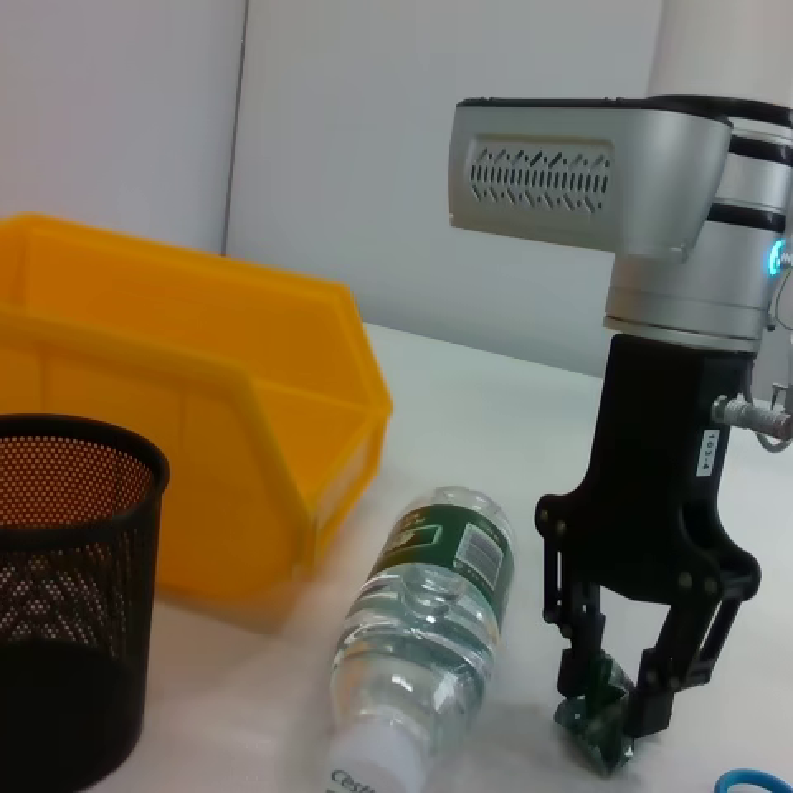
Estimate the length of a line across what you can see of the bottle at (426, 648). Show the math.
Actual size ≈ 5.7 cm
Edge pixels: (344, 626), (492, 666)
Apparent size = √((492 - 344)² + (666 - 626)²) = 153 px
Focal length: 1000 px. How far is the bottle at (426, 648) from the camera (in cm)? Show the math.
Distance = focal length · actual size / apparent size = 1000 · 5.7 / 153 = 37.3 cm
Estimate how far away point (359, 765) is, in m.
0.315
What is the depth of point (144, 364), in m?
0.402
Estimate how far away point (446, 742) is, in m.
0.350
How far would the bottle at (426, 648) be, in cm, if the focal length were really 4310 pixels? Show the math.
Distance = focal length · actual size / apparent size = 4310 · 5.7 / 153 = 160.6 cm
